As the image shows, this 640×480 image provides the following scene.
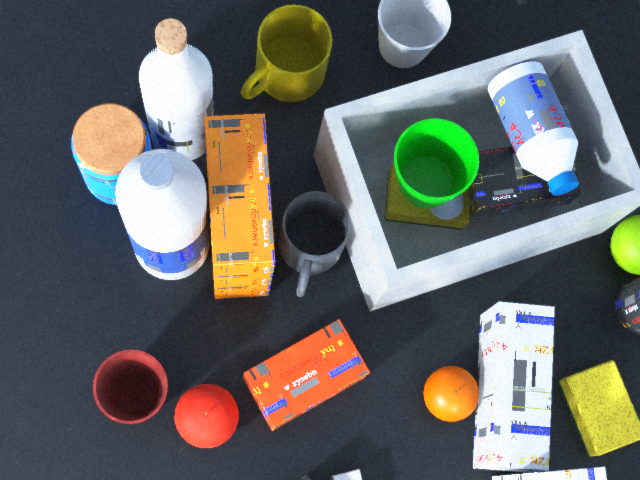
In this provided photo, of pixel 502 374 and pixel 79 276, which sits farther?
pixel 79 276

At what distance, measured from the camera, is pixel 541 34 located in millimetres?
1462

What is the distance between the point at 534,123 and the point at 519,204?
0.10m

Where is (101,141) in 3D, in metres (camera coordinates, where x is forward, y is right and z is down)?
(1.248, -0.233, -0.105)

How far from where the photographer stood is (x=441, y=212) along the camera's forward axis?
1.33 metres

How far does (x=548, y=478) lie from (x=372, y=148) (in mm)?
464

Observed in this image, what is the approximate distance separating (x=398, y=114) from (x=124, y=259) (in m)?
0.36

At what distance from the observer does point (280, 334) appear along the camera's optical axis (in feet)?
4.44

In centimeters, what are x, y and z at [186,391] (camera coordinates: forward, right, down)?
(129.4, -14.8, 16.8)

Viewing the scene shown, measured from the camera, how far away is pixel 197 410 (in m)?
1.26

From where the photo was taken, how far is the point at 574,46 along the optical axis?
1282 millimetres

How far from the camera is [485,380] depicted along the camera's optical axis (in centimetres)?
131.5

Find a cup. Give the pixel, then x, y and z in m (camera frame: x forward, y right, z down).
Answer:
(411, 29), at (1.445, 0.113, -0.260)

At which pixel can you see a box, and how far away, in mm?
[514, 388], 1262 mm

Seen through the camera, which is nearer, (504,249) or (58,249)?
(504,249)

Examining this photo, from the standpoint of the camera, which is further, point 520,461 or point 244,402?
point 244,402

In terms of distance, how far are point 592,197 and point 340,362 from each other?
0.36 meters

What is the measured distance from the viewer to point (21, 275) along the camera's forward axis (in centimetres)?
134.6

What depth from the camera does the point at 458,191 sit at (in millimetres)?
1252
